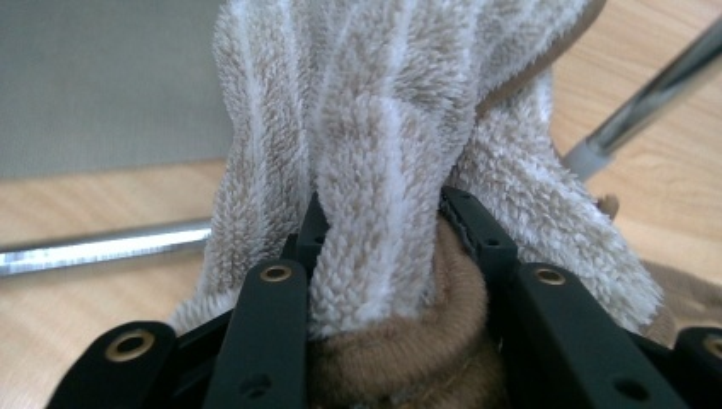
### The grey shelf located at (103, 77) vs the fluffy towel located at (383, 103): is the first one farther from the camera?
Yes

### Depth to the rack bar located at (94, 247), please. Tell me briefly.
Estimated at 0.104 m.

### Has the point at (538, 48) got more than 0.13 m of space between it and the camera?
No

### What's the distance to the point at (315, 208) from the camera position? Answer in a sentence.
It's about 0.091 m away.

### Camera distance of the point at (622, 36)? Tell me briefly.
Roughly 0.204 m from the viewpoint.

### Give me the range from the camera to the point at (106, 140). Answer in a sentence.
The camera is 0.121 m from the point at (106, 140).

### How far does the camera sit from the point at (544, 275)? Answer in a sentence.
It's about 0.071 m away.

